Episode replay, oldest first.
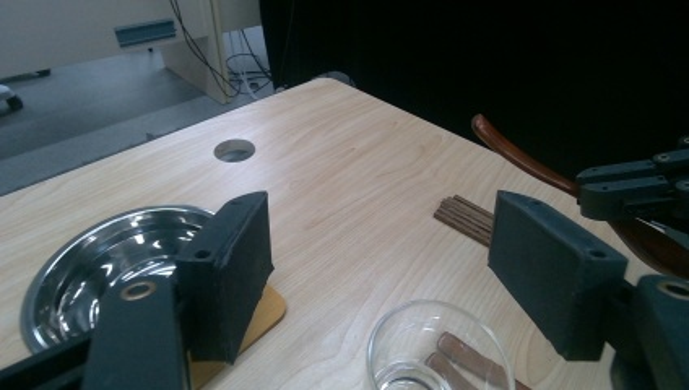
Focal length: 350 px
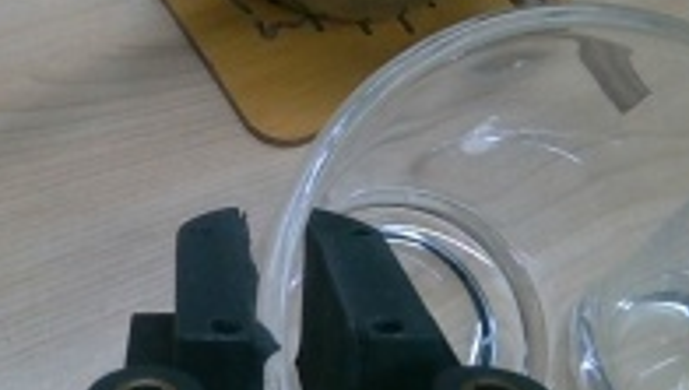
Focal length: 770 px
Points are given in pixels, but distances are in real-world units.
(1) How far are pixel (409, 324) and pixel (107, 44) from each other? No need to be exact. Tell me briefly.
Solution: Approximately 19 cm.
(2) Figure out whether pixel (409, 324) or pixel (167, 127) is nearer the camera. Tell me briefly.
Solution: Pixel (409, 324) is the nearer one.
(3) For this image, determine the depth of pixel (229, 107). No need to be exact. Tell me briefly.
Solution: I'd estimate 25 cm.
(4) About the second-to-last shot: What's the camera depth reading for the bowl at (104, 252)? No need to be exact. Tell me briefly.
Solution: It's 27 cm away.
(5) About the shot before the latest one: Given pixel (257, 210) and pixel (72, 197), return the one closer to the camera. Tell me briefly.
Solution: Pixel (257, 210) is in front.
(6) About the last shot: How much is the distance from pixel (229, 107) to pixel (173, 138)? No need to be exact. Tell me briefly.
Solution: Around 2 cm, point to point.
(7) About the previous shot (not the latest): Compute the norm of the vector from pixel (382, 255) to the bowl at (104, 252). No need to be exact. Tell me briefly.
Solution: Roughly 23 cm in a straight line.
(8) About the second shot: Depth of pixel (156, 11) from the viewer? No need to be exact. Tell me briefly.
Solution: I'd say 26 cm.
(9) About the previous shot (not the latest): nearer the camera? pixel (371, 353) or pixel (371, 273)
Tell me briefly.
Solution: The nearer one is pixel (371, 353).
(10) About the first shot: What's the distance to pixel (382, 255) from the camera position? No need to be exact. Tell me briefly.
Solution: Close to 33 cm.
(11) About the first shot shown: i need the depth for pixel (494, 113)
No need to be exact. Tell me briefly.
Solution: Depth: 118 cm.
